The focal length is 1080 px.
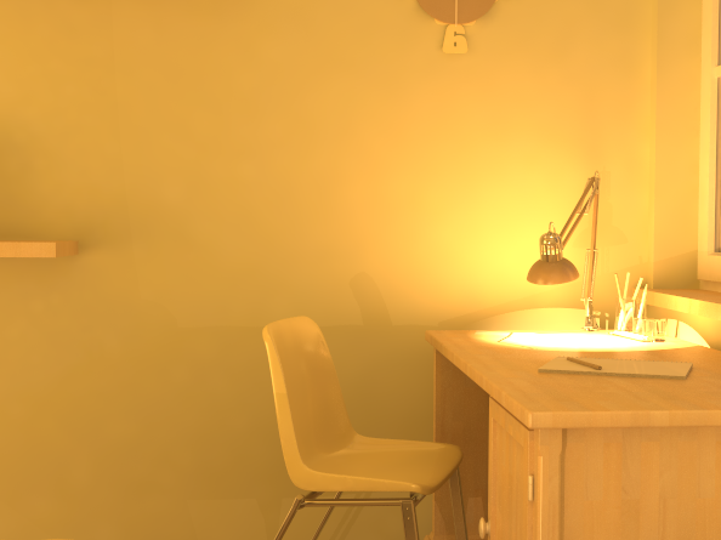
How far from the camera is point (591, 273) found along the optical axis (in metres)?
3.16

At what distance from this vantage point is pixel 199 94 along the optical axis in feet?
10.5

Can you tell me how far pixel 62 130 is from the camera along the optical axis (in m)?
3.17

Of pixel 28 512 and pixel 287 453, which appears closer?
pixel 287 453

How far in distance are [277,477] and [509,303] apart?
0.88 meters

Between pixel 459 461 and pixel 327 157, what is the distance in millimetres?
1013

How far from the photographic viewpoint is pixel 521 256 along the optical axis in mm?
3270

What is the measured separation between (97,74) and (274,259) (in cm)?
74

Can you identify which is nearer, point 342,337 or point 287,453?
point 287,453

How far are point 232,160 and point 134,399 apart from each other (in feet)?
2.51

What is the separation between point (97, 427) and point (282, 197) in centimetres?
87

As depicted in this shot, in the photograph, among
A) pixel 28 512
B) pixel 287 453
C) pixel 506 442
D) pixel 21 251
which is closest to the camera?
pixel 506 442

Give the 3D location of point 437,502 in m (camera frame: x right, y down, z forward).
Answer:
(0.22, 0.68, 3.11)

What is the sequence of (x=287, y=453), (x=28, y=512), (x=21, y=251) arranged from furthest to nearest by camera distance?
1. (x=28, y=512)
2. (x=21, y=251)
3. (x=287, y=453)

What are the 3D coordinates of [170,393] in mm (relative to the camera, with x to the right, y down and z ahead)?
(-562, 367, 3220)

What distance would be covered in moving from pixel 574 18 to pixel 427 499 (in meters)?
1.53

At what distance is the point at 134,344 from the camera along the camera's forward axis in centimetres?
321

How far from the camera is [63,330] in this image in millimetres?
3193

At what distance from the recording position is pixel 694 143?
3.24m

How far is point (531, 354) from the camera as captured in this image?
2550mm

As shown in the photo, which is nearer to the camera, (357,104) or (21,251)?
(21,251)

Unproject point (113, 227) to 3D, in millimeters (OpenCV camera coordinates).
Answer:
(-723, -124, 3190)

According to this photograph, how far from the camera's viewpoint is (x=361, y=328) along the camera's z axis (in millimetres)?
3249
